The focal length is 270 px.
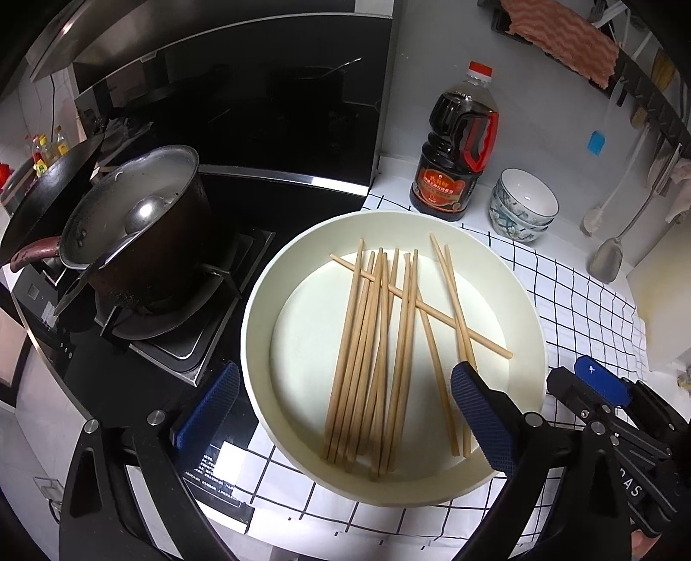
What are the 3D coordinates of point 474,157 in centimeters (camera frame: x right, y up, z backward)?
(18.2, 18.5, -30.8)

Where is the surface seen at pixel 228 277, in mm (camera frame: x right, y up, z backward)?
(-123, 12, -260)

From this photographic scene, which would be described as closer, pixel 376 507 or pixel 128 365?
pixel 376 507

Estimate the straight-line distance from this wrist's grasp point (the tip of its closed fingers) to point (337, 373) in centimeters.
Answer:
11.5

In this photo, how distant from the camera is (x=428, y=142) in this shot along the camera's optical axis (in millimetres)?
338

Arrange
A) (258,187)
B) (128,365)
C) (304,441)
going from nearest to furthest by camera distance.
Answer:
(304,441) → (128,365) → (258,187)

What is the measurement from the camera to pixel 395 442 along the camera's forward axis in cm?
20.7

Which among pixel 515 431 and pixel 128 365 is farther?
pixel 128 365

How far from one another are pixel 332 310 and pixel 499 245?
0.946 feet

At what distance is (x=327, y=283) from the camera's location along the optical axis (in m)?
0.294

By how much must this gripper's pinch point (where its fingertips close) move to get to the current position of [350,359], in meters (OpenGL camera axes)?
(0.005, -0.032, -0.115)

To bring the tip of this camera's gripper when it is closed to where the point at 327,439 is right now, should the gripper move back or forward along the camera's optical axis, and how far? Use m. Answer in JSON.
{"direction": "forward", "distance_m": 0.075}

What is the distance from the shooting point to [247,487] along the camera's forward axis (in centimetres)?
17.8

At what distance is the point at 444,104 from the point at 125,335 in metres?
0.478

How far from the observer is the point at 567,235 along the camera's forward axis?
41.5 cm

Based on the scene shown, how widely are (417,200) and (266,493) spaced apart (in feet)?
1.432

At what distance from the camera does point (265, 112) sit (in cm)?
34.4

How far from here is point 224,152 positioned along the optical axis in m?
0.426

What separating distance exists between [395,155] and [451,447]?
1.515 ft

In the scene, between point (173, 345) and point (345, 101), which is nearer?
point (173, 345)

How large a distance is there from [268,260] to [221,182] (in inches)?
9.37

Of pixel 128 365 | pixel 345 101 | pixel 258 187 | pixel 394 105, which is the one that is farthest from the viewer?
pixel 258 187

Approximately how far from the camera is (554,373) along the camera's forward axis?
0.395 feet

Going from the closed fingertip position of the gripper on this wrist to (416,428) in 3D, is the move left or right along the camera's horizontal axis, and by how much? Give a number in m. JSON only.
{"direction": "right", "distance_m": 0.067}

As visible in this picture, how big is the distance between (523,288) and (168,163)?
439 millimetres

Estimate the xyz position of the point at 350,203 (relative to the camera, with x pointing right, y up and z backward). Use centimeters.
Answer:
(0.7, 13.9, -41.4)

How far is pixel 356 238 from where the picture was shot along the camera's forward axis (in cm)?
30.3
